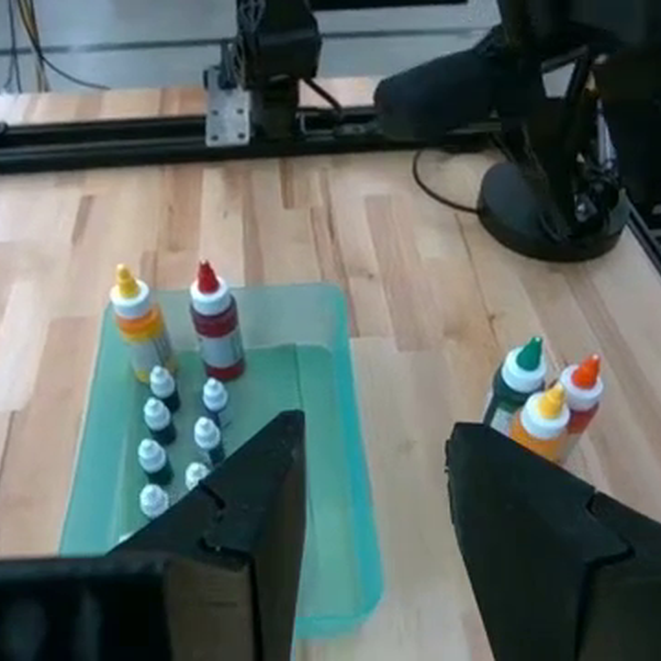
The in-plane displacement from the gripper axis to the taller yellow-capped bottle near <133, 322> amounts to 6 in left and 3 in down.
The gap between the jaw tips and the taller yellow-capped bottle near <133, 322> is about 14 in.
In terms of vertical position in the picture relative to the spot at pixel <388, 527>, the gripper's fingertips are further up.
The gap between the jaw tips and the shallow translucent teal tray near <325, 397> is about 15 in.
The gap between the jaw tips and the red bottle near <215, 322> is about 14 in.
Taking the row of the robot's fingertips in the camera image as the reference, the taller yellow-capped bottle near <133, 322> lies above it.
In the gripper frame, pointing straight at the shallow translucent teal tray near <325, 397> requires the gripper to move down.
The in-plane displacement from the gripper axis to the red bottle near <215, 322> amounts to 4 in left and 3 in down.
